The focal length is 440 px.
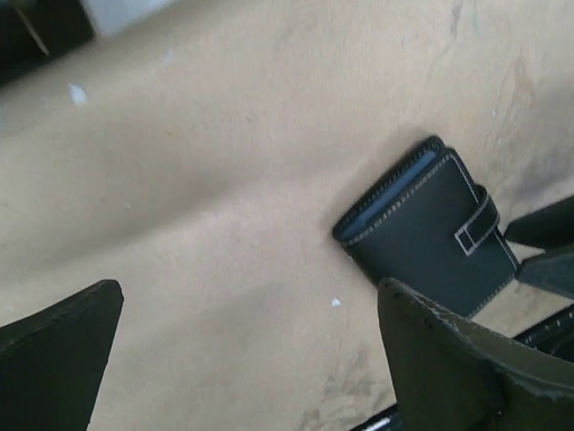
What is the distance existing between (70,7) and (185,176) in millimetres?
83

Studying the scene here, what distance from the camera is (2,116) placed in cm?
14.9

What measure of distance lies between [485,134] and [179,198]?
0.185 metres

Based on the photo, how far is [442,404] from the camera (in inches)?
3.69

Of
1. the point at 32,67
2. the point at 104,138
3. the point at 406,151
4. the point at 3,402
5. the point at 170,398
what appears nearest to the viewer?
the point at 3,402

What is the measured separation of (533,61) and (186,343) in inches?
10.01

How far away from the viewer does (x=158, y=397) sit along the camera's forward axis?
0.210 m

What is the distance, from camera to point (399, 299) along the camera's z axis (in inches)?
4.88

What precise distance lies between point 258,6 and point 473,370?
0.519ft

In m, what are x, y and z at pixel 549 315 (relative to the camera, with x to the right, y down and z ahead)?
(0.210, 0.080, 0.355)

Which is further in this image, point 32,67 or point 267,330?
point 267,330

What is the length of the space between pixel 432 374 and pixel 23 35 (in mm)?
134

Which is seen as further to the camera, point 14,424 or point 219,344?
point 219,344

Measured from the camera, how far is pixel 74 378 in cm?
10.8

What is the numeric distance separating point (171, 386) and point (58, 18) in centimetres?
16.8

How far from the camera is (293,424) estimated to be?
0.259 metres

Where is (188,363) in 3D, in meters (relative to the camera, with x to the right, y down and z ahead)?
(-0.048, 0.073, 0.213)

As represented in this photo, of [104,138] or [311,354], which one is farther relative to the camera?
[311,354]

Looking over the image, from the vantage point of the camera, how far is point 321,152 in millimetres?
214

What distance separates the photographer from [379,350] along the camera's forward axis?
274mm

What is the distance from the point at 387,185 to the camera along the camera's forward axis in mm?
226

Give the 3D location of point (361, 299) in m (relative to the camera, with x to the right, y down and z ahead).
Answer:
(0.043, 0.048, 0.254)

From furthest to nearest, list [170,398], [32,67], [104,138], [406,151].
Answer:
[406,151]
[170,398]
[104,138]
[32,67]
